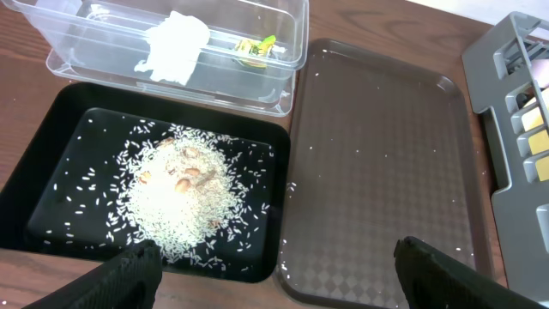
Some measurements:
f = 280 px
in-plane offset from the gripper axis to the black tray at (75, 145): 23.7 cm to the left / 6.1 cm down
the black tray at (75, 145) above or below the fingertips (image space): above
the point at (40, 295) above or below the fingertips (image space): below
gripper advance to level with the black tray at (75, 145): 22.5 cm
